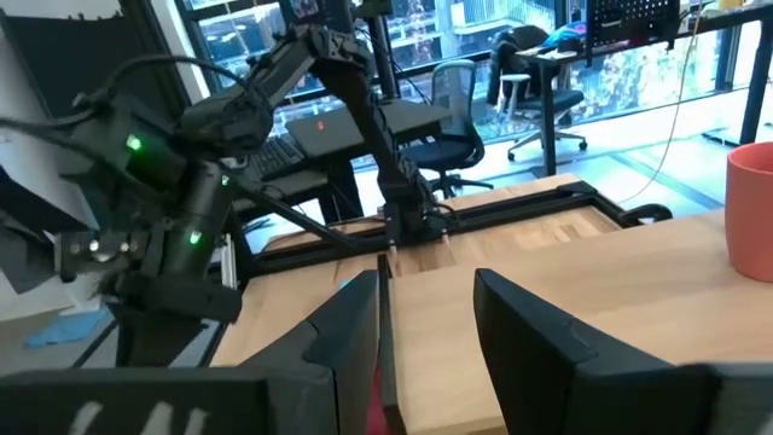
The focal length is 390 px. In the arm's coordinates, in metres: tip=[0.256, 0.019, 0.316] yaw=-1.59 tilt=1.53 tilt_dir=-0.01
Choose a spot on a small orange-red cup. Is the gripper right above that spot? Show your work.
Small orange-red cup: at (750, 158)
Where the gripper would land: below the image
Error right in the image ≈ 0.288 m
Error up in the image ≈ 0.235 m
Image right, in the arm's axes = (cos(yaw), sin(yaw)) = (cos(-1.59), sin(-1.59)) = (-0.019, -1.000)
Image up, in the arm's axes = (-sin(yaw), cos(yaw)) = (1.000, -0.019)
Move = error right × image right + error up × image up = 0.288 × (-0.019, -1.000) + 0.235 × (1.000, -0.019) = (0.230, -0.292) m
Goal = tip + move = (0.256, 0.019) + (0.230, -0.292) = (0.486, -0.273) m
Distance to move = √(0.230² + (-0.292)²) = 0.372 m
Lined up (within 0.02 m)? 0.372 ≥ 0.02, so no
